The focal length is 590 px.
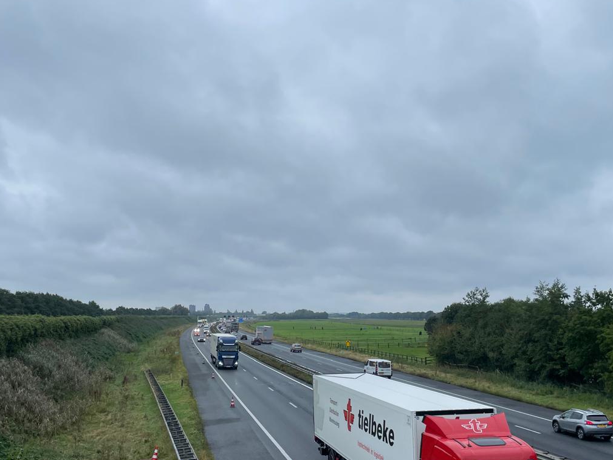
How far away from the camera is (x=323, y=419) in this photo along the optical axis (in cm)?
2462

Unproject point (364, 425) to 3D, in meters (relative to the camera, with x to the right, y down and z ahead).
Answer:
(1.95, 6.57, 19.51)

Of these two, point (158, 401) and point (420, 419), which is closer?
point (420, 419)

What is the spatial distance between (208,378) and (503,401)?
1087 inches

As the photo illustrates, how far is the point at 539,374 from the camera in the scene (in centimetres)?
5803

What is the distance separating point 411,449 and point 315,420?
34.5 feet

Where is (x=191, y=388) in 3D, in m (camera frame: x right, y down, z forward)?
(-9.75, 13.52, 49.47)

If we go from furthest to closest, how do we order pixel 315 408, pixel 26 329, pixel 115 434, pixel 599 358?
1. pixel 599 358
2. pixel 26 329
3. pixel 115 434
4. pixel 315 408

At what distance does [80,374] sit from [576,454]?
36.9 m

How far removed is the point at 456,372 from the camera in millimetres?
66813

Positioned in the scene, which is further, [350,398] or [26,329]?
[26,329]

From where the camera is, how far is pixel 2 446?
25705mm

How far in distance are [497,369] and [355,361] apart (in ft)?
63.7

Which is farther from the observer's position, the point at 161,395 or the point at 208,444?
the point at 161,395

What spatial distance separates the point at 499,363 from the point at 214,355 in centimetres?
3202

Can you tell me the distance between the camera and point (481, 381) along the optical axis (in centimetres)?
5804

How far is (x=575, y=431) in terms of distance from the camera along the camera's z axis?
3253 cm

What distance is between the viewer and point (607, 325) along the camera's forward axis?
173ft

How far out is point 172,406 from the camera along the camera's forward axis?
39.6 meters

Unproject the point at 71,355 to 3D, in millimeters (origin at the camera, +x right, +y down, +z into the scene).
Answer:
(-21639, 11664, 53761)

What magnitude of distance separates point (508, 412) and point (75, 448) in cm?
2830

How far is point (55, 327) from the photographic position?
57.2 m

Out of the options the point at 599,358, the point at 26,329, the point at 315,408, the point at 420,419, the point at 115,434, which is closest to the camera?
the point at 420,419
